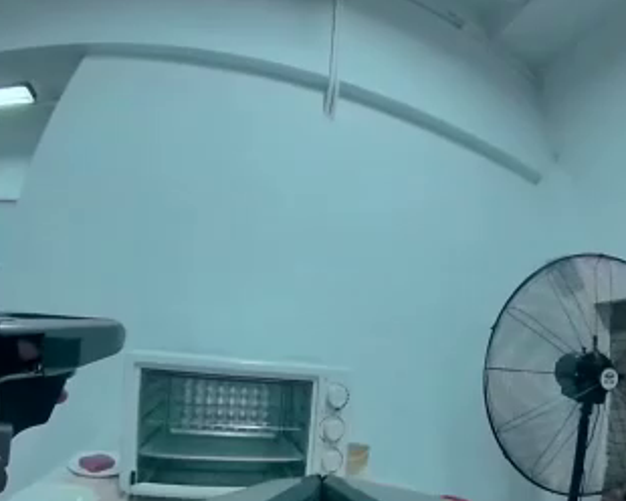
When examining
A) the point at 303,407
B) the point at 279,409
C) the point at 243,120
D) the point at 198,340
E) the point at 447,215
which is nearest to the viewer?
the point at 303,407

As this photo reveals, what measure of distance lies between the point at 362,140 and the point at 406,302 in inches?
25.71

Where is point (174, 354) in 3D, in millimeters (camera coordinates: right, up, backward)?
(-238, -167, -475)

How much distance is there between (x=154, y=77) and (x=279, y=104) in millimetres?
487

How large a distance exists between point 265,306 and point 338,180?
52.2cm

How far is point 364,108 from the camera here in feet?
4.215

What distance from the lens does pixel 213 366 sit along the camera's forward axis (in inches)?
18.90

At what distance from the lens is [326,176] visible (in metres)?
1.113

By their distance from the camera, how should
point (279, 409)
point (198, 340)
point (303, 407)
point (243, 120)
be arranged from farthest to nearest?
point (243, 120) → point (198, 340) → point (279, 409) → point (303, 407)

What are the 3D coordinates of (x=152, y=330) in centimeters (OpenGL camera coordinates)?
(-45.9, -20.7, -79.6)

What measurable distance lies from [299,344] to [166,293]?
1.383ft

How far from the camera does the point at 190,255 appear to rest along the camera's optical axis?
0.898m

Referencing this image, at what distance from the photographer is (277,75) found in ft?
3.983

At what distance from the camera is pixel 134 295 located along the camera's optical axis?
81.5 cm

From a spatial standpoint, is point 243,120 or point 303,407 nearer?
point 303,407

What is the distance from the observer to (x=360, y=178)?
1.152 meters

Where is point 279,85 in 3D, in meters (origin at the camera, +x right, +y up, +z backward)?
(-0.132, 0.659, -1.209)

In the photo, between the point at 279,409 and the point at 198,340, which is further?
the point at 198,340

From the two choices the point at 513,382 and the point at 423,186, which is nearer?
the point at 513,382

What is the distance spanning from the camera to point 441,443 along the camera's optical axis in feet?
2.918

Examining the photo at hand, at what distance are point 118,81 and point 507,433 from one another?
1779mm

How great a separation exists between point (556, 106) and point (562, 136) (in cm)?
23.6

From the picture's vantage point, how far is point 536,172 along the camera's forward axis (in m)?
1.444
